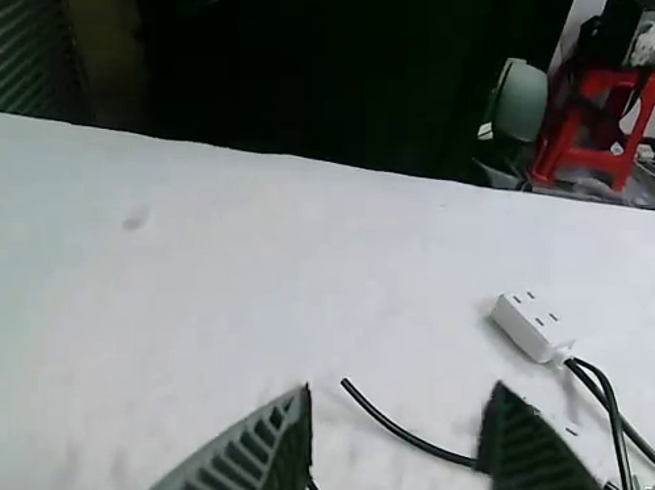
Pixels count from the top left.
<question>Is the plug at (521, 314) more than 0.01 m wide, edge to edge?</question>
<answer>yes</answer>
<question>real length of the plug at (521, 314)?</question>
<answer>0.049 m</answer>
